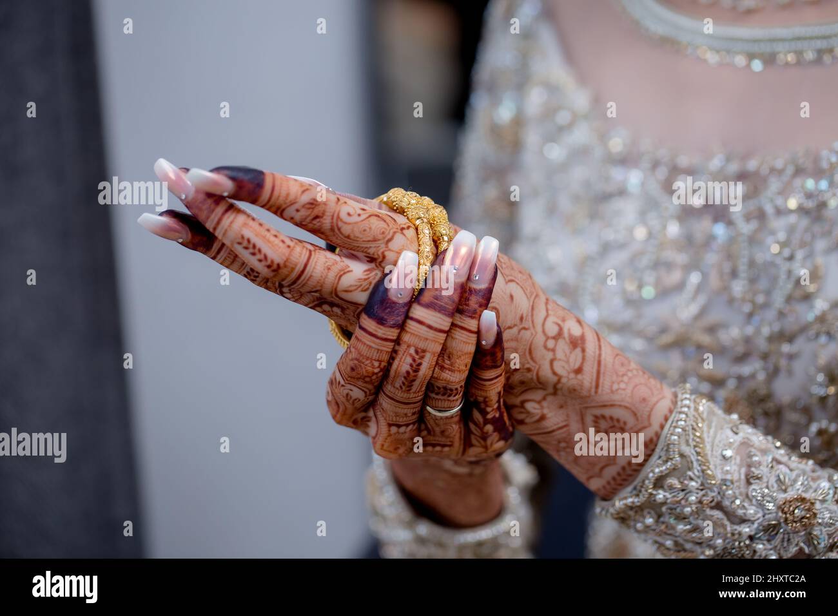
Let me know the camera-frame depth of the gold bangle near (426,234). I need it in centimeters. 32.3 cm.
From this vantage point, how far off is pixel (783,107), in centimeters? 45.6 cm.
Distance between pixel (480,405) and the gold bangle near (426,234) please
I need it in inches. 2.8 in.
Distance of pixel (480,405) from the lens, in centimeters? 34.6 cm.
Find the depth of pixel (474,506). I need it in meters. 0.482 m.
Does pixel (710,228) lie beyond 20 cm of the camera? Yes.
